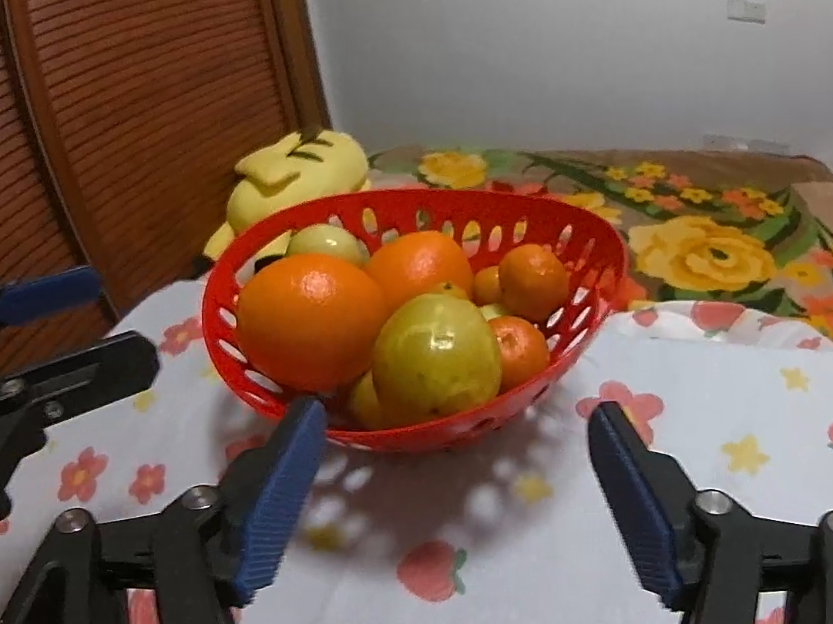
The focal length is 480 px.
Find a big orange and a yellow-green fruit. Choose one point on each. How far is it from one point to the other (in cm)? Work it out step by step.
Big orange: at (312, 313), depth ≈ 23.0 cm
Yellow-green fruit: at (436, 352), depth ≈ 18.6 cm
Difference in the image plane ≈ 6.5 cm
Depth difference = 23.0 - 18.6 = 4.4 cm
Straight-line distance = √(difference in the image plane² + depth difference²) = √(6.5² + 4.4²) = 7.8 cm
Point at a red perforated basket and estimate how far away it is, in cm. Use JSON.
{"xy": [492, 223], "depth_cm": 35.1}
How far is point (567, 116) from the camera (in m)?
1.960
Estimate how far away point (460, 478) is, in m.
0.253
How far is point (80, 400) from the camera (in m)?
0.098
